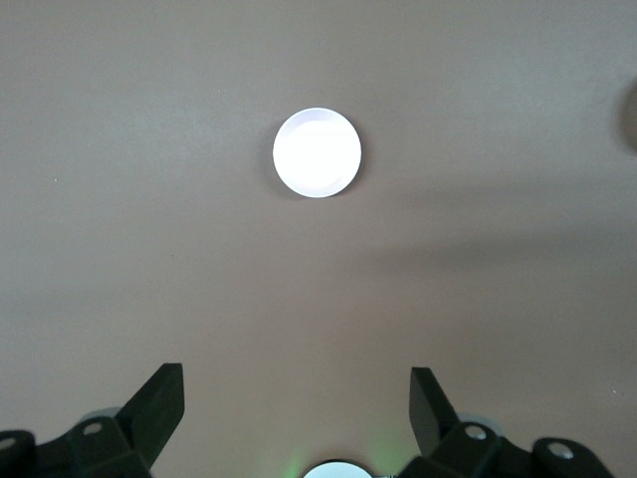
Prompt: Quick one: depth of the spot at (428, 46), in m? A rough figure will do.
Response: 0.53 m

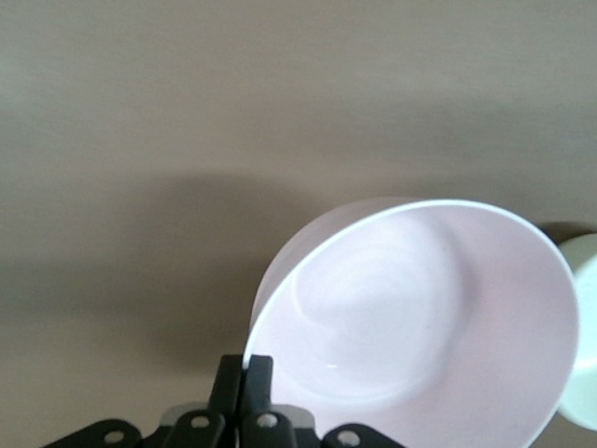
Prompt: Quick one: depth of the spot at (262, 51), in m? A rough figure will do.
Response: 0.25 m

